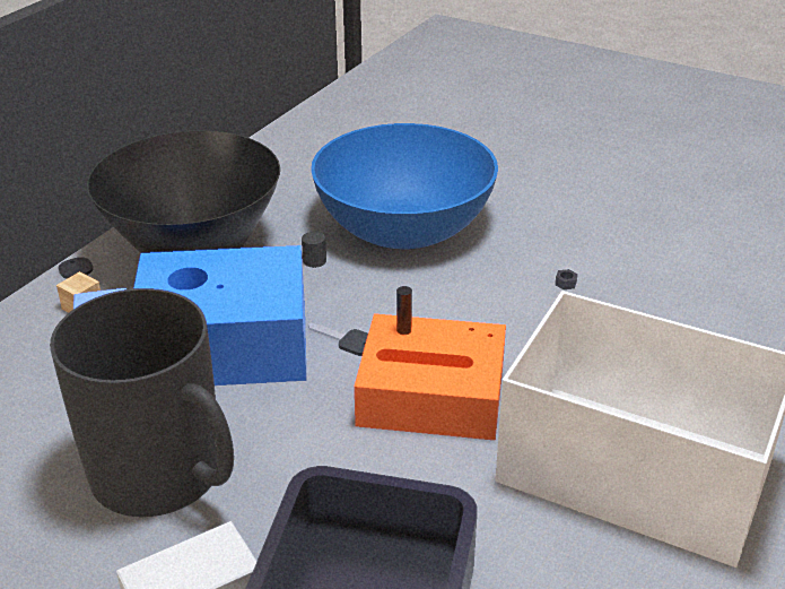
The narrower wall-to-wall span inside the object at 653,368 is 98 mm.
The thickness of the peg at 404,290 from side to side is 11 mm.
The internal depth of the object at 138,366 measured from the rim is 108 mm.
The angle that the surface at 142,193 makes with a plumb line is 30 deg.
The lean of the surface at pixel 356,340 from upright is 90 deg.
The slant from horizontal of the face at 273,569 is 88 deg.
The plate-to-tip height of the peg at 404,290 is 34 mm.
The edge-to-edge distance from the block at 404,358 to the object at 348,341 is 4 mm.
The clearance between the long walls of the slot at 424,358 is 14 mm.
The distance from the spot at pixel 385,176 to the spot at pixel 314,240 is 126 mm.
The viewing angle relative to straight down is 54 deg.
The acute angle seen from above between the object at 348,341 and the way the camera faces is 59 deg.
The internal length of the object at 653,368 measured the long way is 148 mm.
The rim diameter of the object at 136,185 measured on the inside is 151 mm.
